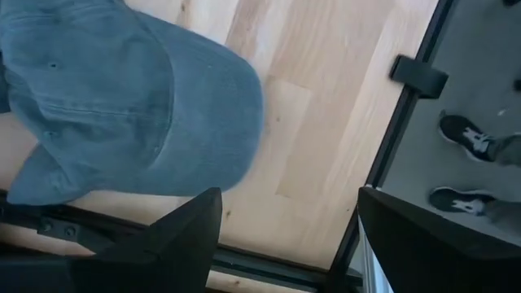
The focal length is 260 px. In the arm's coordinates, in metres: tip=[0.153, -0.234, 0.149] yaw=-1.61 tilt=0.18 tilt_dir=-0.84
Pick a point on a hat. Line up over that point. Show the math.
Hat: at (136, 97)
Spot straight below the gripper: (252, 132)
Error right in the picture ≈ -0.102 m
Error up in the picture ≈ 0.037 m
Picture right, in the arm's axes = (cos(yaw), sin(yaw)) = (cos(-1.61), sin(-1.61)) = (-0.039, -0.999)
Picture up, in the arm's axes = (-sin(yaw), cos(yaw)) = (0.999, -0.039)
Move = error right × picture right + error up × picture up = -0.102 × (-0.039, -0.999) + 0.037 × (0.999, -0.039) = (0.041, 0.100) m
Target = tip + move = (0.153, -0.234) + (0.041, 0.100) = (0.194, -0.134) m
Distance to move = √(0.041² + 0.100²) = 0.108 m
Lined up before moving (within 0.02 m)? 0.108 ≥ 0.02, so no
